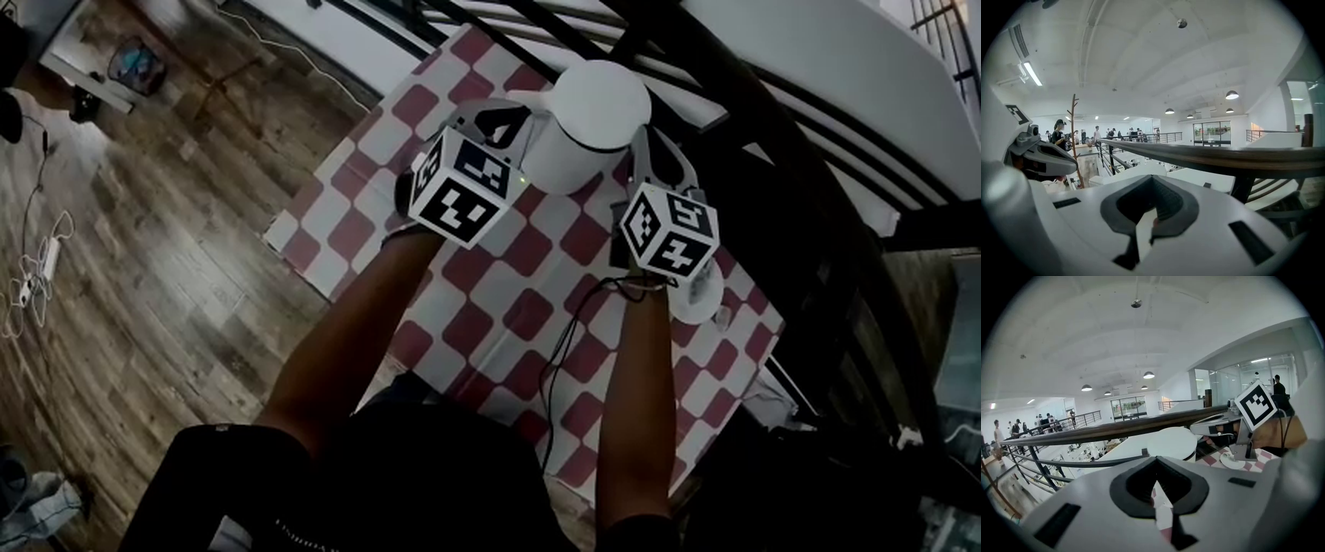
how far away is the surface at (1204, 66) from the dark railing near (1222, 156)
383 cm
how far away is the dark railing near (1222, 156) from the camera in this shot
18 cm
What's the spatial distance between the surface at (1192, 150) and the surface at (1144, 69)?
369 cm
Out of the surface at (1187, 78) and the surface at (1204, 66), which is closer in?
the surface at (1204, 66)
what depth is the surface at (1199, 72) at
259 cm
